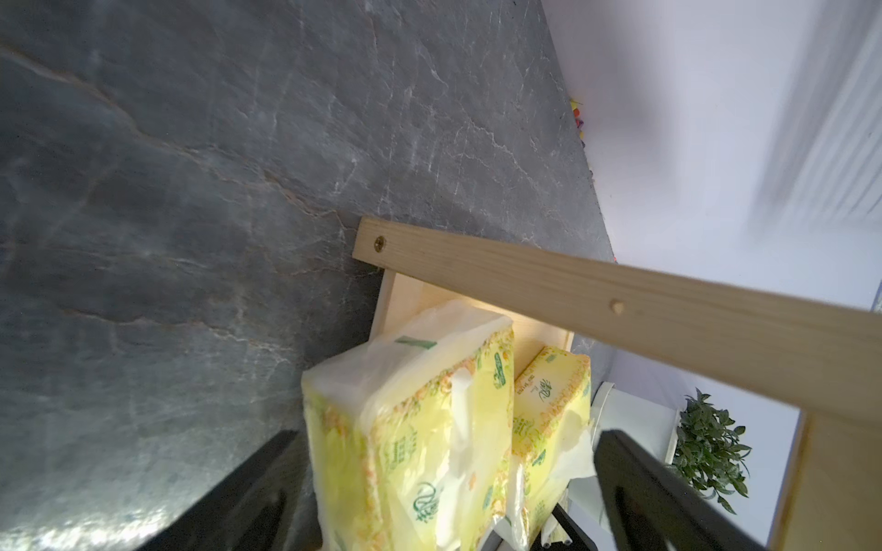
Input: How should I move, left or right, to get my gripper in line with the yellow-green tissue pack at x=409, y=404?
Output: left
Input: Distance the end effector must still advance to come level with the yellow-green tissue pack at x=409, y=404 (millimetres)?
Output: 19 mm
